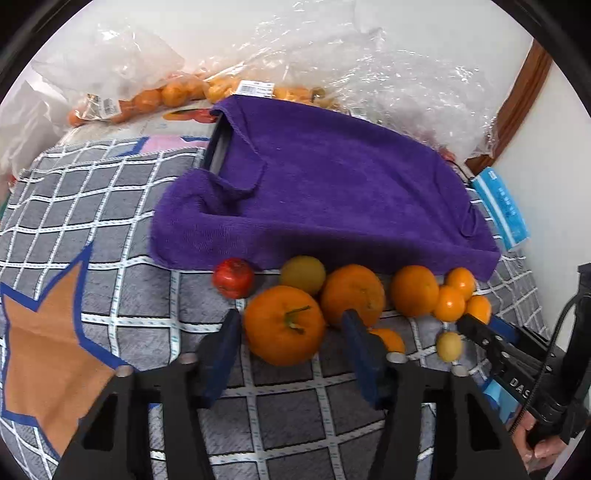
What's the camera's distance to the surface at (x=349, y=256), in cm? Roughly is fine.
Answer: 14 centimeters
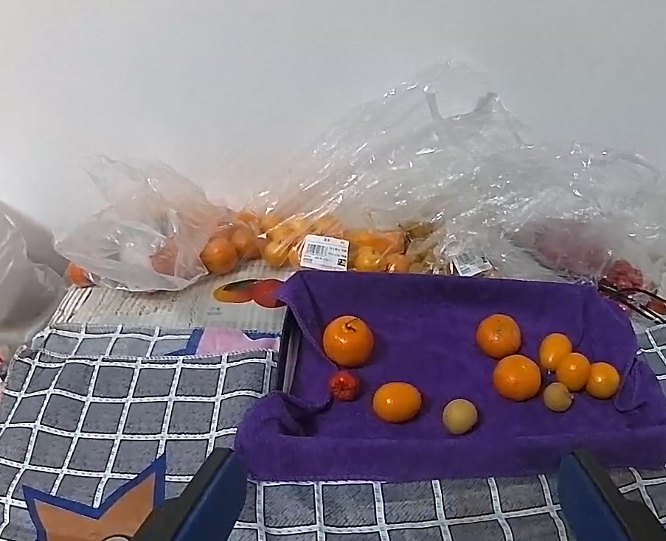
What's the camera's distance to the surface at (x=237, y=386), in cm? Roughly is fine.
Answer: 36 centimeters
